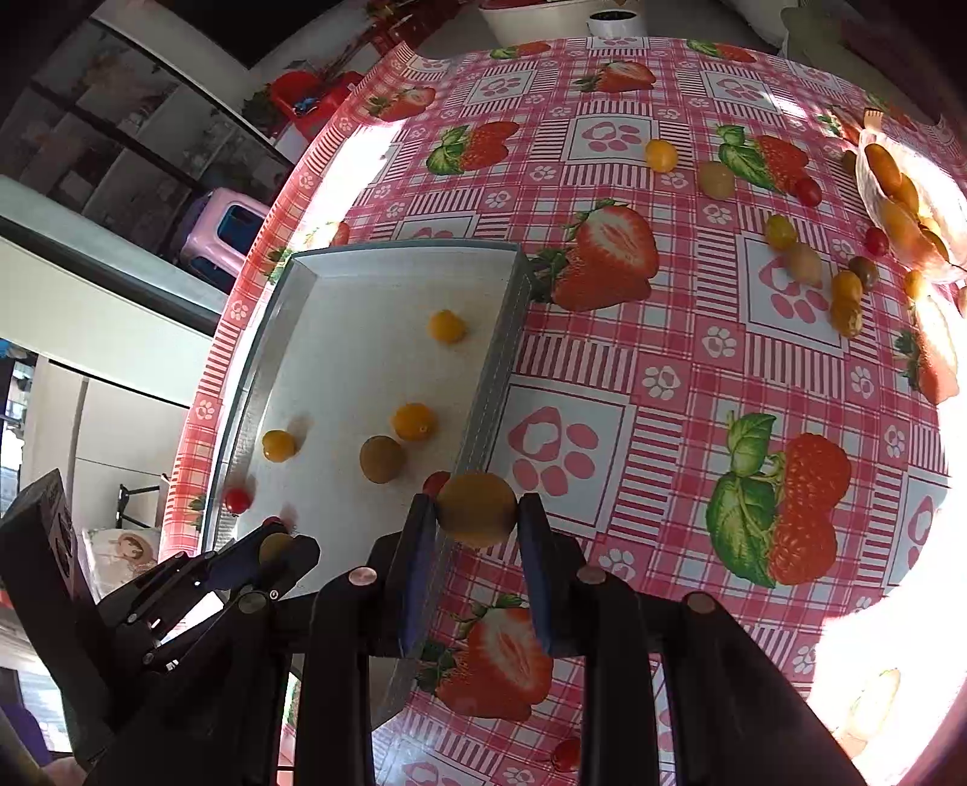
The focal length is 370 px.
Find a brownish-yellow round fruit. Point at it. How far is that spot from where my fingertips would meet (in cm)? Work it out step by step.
Where the fingertips would meet: at (477, 515), depth ~ 12.9 cm
Brownish-yellow round fruit: at (475, 506), depth ~ 11.6 cm
Forward = object depth - fingertip depth = 11.6 - 12.9 = -1.3 cm
Right of the fingertips ~ -0.1 cm
Down from the fingertips ~ -0.7 cm
Distance = sqrt(forward**2 + right**2 + down**2) = sqrt((-1.3)**2 + (-0.1)**2 + (-0.7)**2) = 1.5 cm
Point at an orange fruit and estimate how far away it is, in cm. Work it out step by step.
Position in the image: (414, 421)
Edges: (391, 422), (436, 422)
Span in pixels = 436 - 391 = 45 px
True span ~ 2.5 cm
Distance from the camera = focal length * true span / span in pixels = 370 * 2.5 / 45 = 20.6 cm
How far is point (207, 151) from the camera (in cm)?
108.4
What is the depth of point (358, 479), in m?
0.223
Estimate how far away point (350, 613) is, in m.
0.065
